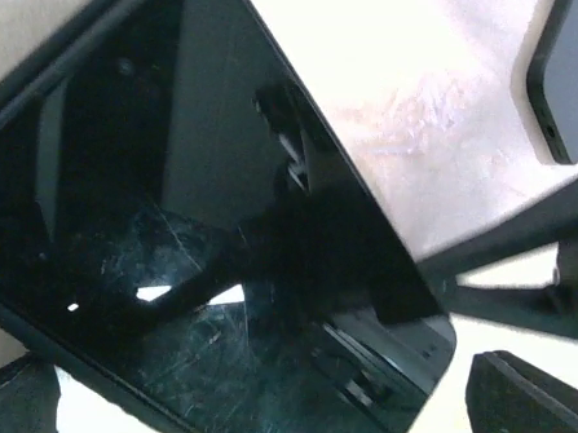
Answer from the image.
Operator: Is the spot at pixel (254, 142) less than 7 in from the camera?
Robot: yes
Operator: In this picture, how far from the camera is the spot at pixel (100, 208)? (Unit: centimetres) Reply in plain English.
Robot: The spot at pixel (100, 208) sits 8.7 cm from the camera.
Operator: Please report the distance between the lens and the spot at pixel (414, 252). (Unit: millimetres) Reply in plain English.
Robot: Looking through the camera, the spot at pixel (414, 252) is about 188 mm away.
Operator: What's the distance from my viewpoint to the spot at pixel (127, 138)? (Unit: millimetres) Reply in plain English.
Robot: From the viewpoint of this photo, the spot at pixel (127, 138) is 89 mm away.
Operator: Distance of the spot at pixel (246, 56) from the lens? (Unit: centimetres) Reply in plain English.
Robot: Along the camera's viewing axis, the spot at pixel (246, 56) is 10.2 cm out.
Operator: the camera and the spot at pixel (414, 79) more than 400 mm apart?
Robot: no
